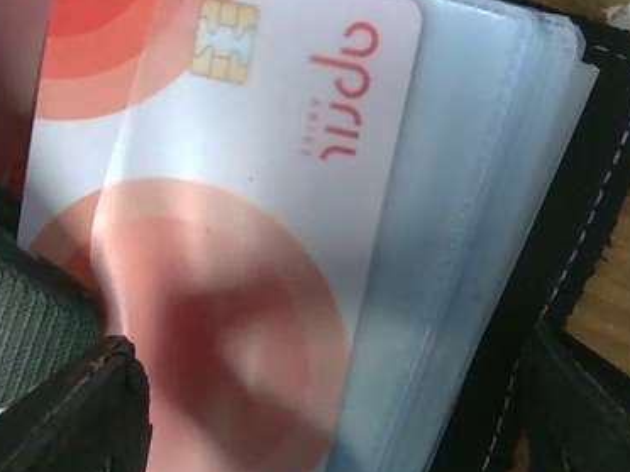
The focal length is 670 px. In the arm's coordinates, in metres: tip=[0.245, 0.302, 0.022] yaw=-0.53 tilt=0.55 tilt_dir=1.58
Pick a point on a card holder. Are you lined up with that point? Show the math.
Card holder: at (605, 154)
Spot straight below the gripper: (334, 372)
Offset right in the picture ≈ 0.038 m
Offset up in the picture ≈ 0.030 m
Picture right, in the arm's axes = (cos(yaw), sin(yaw)) = (cos(-0.53), sin(-0.53)) = (0.863, -0.506)
Picture up, in the arm's axes = (-sin(yaw), cos(yaw)) = (0.506, 0.863)
Move = offset right × picture right + offset up × picture up = 0.038 × (0.863, -0.506) + 0.030 × (0.506, 0.863) = (0.048, 0.007) m
Goal = tip + move = (0.245, 0.302) + (0.048, 0.007) = (0.293, 0.309) m
Distance to move = √(0.048² + 0.007²) = 0.049 m
Lined up (within 0.02 m)? 0.049 ≥ 0.02, so no
